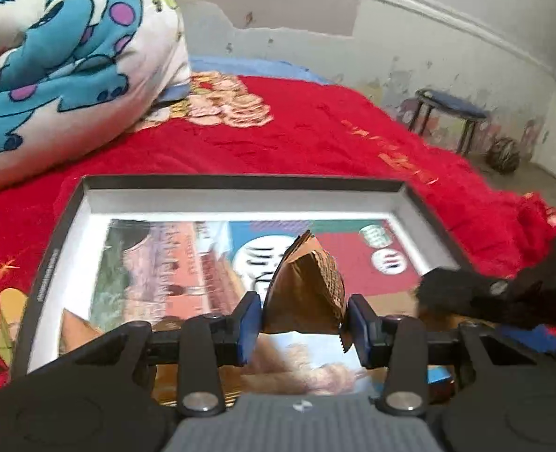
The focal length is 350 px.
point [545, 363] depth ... 5.9 centimeters
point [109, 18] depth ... 31.8 centimeters
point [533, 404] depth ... 4.8 centimeters
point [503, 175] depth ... 190.6 centimeters
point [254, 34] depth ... 109.8 centimeters
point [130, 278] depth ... 24.4 centimeters
